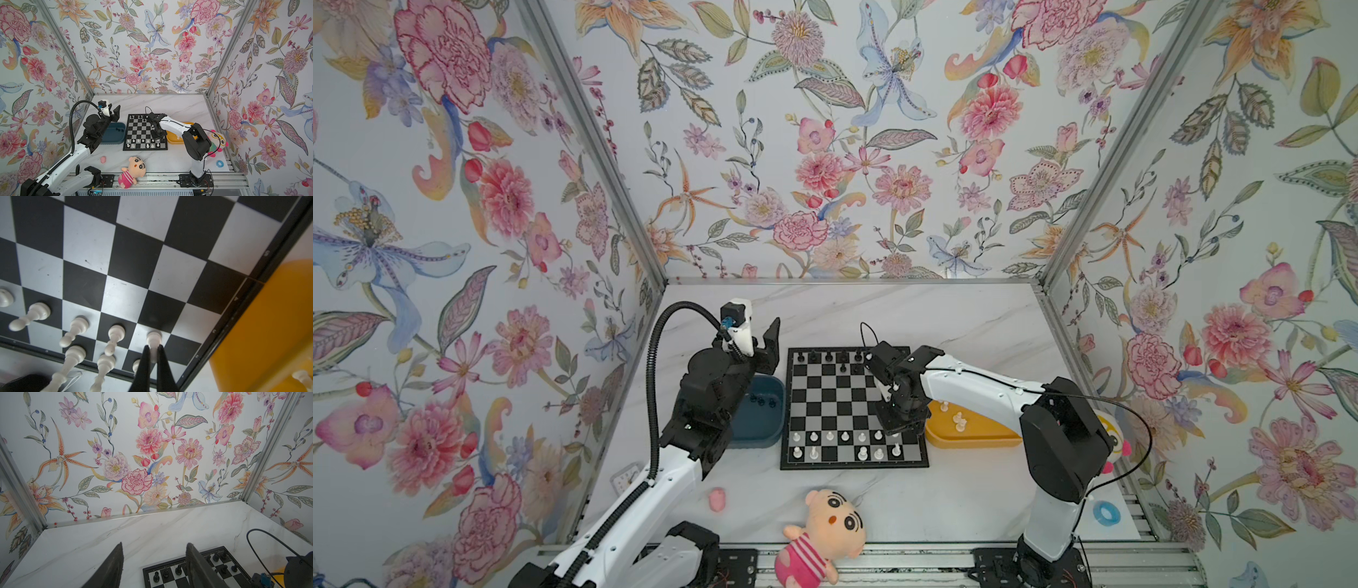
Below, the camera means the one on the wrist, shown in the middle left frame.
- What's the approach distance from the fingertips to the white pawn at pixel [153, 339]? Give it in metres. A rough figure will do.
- That'd be 0.01 m.
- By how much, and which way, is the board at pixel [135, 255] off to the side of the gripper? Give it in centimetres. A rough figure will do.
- 1 cm to the left, approximately.
